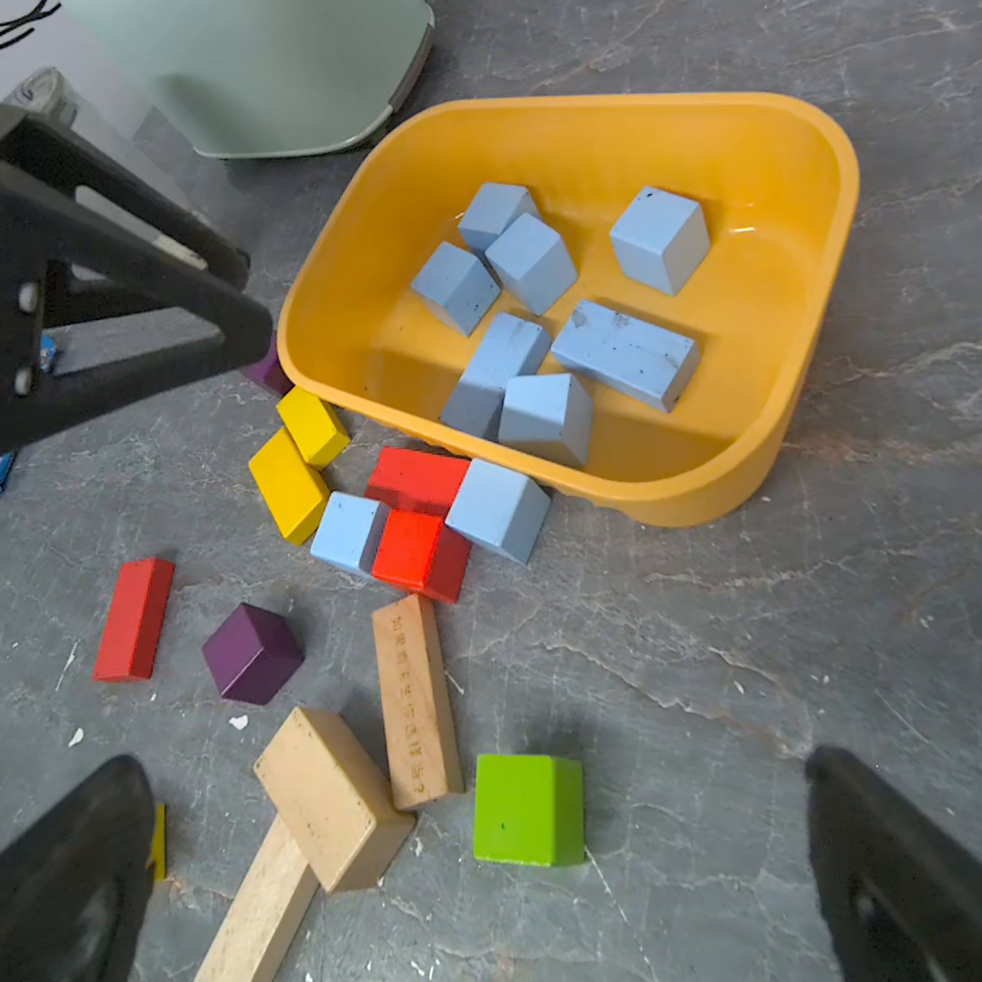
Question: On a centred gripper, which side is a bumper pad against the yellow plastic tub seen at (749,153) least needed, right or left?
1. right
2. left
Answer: 2

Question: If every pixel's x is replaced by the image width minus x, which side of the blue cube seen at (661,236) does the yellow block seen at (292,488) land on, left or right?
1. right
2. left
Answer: 1

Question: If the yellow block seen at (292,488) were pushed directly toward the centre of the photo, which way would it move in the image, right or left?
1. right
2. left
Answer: 1

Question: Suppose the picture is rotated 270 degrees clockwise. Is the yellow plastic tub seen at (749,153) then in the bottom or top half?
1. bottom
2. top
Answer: 2

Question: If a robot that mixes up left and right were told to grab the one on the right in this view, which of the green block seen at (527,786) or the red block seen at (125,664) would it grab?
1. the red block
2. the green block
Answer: 1

